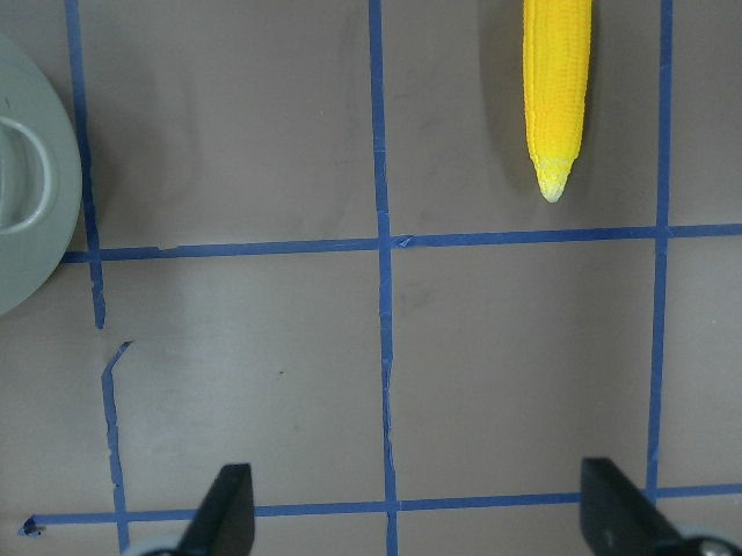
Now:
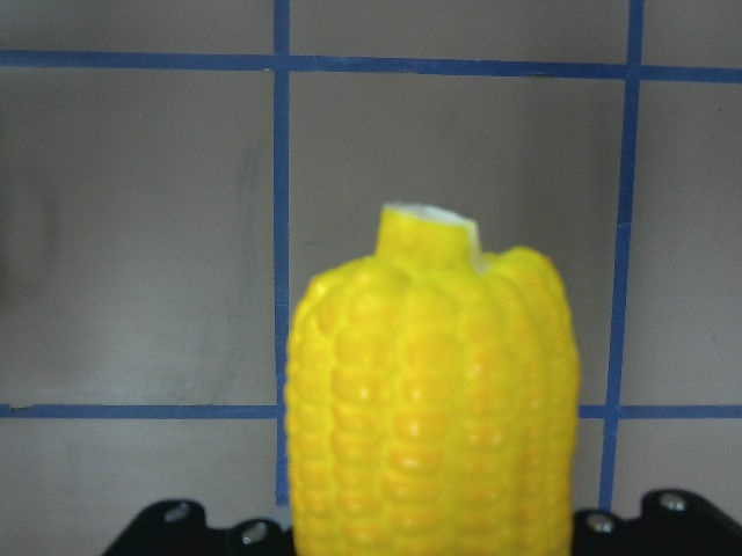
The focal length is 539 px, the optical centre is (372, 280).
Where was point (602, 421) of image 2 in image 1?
[654, 240]
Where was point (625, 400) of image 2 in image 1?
[673, 221]
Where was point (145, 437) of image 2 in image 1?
[270, 270]
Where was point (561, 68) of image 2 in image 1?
out of view
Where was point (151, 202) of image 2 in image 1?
[269, 67]
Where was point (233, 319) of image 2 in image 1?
[339, 164]
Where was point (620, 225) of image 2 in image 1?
[662, 66]
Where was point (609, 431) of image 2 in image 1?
[660, 249]
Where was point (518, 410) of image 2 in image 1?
out of view
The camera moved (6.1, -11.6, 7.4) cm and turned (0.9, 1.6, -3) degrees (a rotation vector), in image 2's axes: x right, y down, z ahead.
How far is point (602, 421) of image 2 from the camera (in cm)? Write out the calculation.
In image 1: (654, 240)
Lens distortion: small
With the camera's turn undone = (654, 240) rotated by (-0.9, -1.6, 3) degrees = (636, 263)
Shift in y = 263 - 421 = -158 px
Pixels from centre = 263 - 280 = -17 px
Depth = (focal length × move down - pixels from centre × move ahead) / shift = (539 × (-11.6) - (-17) × 7.4) / (-158) = (-6252.4 - (-125.8)) / (-158) = -6126.6 / (-158) = 38.8 cm
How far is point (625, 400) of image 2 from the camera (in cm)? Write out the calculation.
In image 1: (673, 221)
Lens distortion: small
With the camera's turn undone = (673, 221) rotated by (-0.9, -1.6, 3) degrees = (656, 246)
Shift in y = 246 - 400 = -154 px
Pixels from centre = 246 - 280 = -34 px
Depth = (focal length × move down - pixels from centre × move ahead) / shift = (539 × (-11.6) - (-34) × 7.4) / (-154) = (-6252.4 - (-251.6)) / (-154) = -6000.8 / (-154) = 39.0 cm
